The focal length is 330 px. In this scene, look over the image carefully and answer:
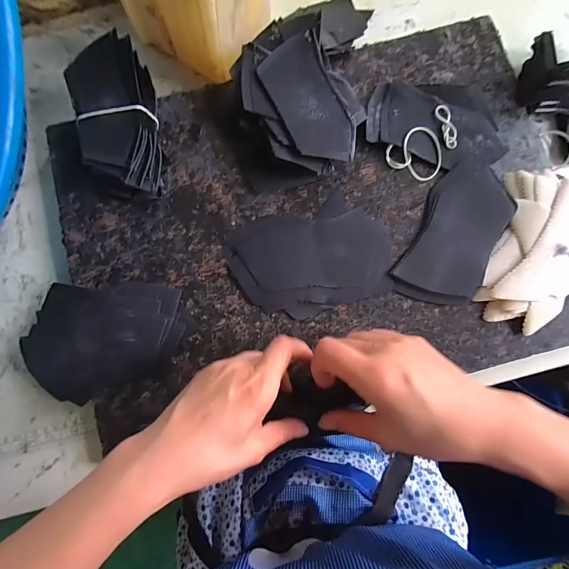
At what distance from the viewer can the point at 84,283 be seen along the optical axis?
0.330m

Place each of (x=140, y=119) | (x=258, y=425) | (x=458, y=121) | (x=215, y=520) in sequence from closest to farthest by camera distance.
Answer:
1. (x=258, y=425)
2. (x=140, y=119)
3. (x=458, y=121)
4. (x=215, y=520)

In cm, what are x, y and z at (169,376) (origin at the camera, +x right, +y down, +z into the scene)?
(-11.0, 8.8, 31.6)

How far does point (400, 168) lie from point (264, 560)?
0.395m

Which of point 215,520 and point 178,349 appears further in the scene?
point 215,520

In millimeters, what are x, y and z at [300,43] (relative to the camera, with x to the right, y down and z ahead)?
(16, -234, 322)

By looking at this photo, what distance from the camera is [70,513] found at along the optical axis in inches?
8.20

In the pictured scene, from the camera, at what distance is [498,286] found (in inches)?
12.30

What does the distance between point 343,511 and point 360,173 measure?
1.161ft

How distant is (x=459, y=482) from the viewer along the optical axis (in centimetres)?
50.6

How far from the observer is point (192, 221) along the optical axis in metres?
0.338

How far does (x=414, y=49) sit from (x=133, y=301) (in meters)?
0.397

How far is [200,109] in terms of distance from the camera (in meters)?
0.353

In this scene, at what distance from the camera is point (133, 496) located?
20.4 cm

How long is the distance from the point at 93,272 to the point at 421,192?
0.342 metres

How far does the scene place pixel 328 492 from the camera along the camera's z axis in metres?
0.359

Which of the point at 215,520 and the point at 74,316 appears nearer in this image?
the point at 74,316

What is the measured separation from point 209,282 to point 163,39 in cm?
27.0

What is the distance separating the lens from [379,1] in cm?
39.2

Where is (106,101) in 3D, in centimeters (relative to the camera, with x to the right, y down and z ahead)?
(-16.9, -17.4, 31.4)

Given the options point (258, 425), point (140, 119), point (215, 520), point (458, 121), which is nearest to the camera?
point (258, 425)

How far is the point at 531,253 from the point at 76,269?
443 millimetres
